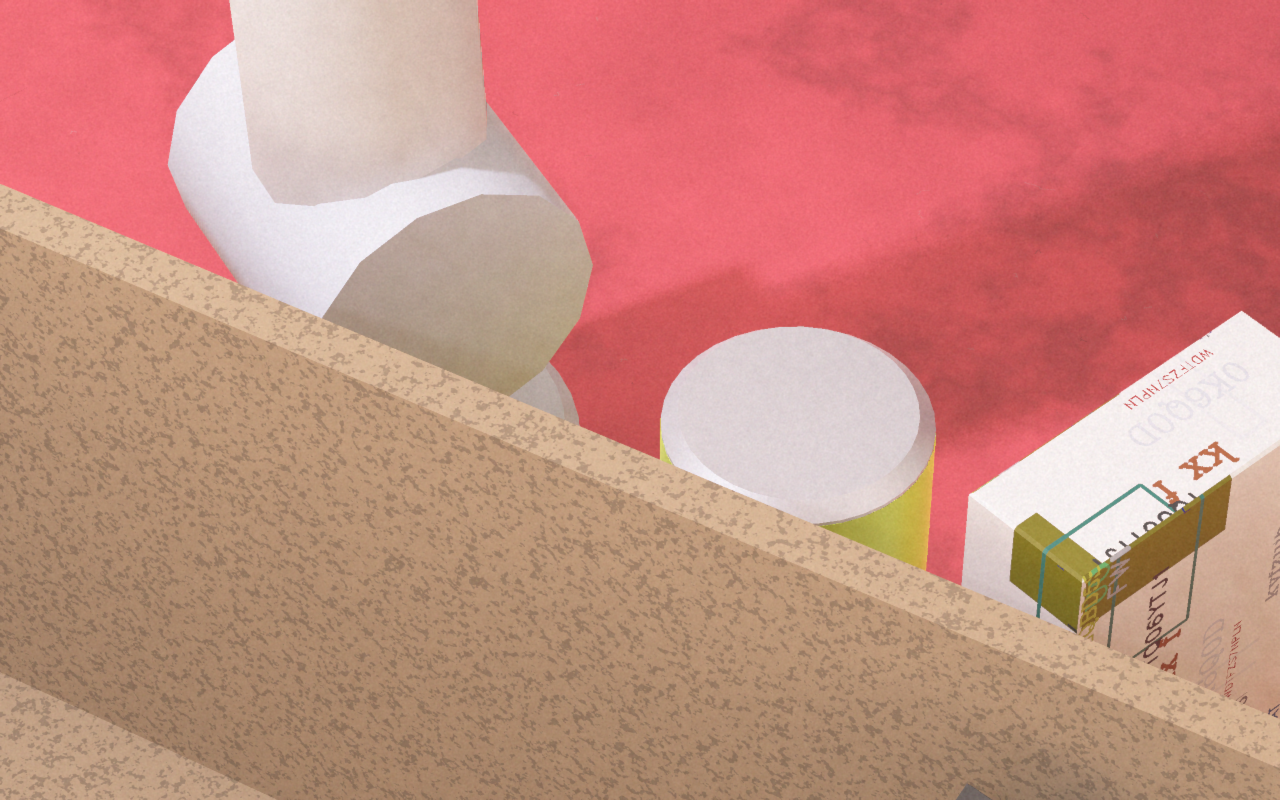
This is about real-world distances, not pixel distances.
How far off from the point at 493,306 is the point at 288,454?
91 millimetres

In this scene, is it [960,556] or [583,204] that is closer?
[960,556]

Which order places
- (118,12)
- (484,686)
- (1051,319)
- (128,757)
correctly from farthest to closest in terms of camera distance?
(118,12)
(1051,319)
(128,757)
(484,686)

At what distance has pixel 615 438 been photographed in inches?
52.49

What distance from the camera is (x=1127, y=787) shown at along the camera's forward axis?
1061 millimetres

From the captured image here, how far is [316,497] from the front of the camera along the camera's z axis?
1147 millimetres

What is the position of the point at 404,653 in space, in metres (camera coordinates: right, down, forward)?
(-0.056, 0.061, 1.169)

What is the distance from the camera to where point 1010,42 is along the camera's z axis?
1.449m

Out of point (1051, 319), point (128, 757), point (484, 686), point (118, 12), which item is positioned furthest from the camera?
point (118, 12)

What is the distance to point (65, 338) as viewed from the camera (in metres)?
1.158

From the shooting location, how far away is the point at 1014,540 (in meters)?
1.081

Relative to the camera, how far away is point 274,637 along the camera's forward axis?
1193 mm

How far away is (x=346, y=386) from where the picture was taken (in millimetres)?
1113

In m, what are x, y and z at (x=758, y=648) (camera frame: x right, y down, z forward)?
(0.027, 0.056, 1.097)

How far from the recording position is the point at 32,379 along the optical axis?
117.6 cm

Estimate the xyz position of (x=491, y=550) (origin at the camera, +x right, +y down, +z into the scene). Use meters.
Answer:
(-0.034, 0.035, 1.125)

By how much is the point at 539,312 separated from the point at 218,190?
0.086m

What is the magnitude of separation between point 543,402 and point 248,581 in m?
0.137

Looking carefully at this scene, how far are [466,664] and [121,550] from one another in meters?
0.100

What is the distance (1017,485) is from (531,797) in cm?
16.3

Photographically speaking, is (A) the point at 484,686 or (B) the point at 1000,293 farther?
(B) the point at 1000,293

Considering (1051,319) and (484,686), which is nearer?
(484,686)

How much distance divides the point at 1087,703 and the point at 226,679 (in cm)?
25.9
